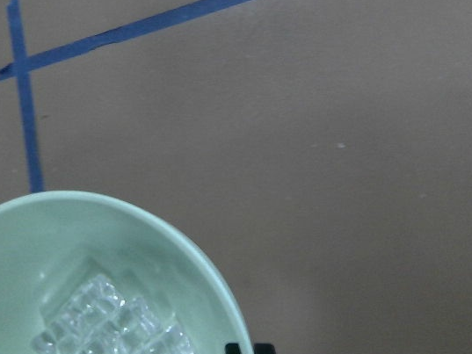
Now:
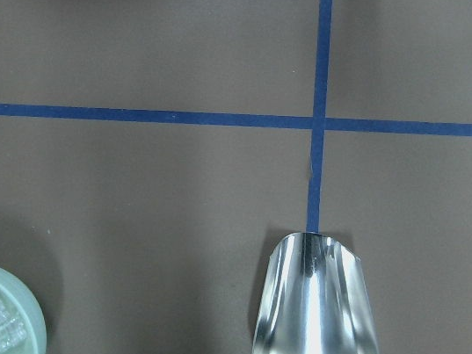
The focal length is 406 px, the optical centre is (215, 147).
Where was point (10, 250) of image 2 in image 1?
[276, 195]
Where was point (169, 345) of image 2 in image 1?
out of view
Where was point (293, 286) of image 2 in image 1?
out of view
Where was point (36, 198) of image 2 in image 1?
[294, 104]
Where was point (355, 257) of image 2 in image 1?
out of view
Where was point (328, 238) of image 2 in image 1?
out of view
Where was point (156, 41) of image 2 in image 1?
out of view
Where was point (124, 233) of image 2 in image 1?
[452, 113]
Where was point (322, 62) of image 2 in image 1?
out of view
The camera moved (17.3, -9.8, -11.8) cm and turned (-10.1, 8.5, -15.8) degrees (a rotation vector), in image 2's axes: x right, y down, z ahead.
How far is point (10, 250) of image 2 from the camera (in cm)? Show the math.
Same point in image 1: (276, 195)
Lens distortion: small
Without the rotation = (276, 195) rotated by (10.1, -8.5, 15.8) degrees = (210, 130)
Disparity in x = 210 − 10 = 200 px
Pixels from centre = 210 − 215 = -5 px
Depth = (focal length × move right − pixels from centre × move ahead) ÷ disparity = (406 × 17.3 − (-5) × (-11.8)) ÷ 200 = (7023.8 − 59) ÷ 200 = 6964.8 ÷ 200 = 34.8 cm
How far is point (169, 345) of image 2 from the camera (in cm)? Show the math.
Same point in image 1: out of view, so can't triangulate
Depth by eye ≈ 34.3 cm
